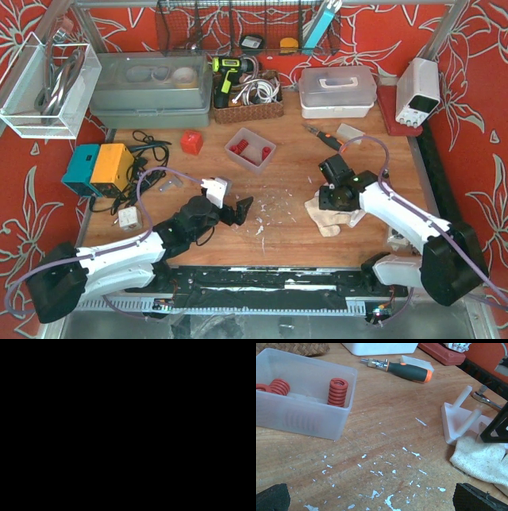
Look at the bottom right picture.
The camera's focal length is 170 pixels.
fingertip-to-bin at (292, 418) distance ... 17cm
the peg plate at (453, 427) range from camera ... 34cm
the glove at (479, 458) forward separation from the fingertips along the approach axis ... 17cm
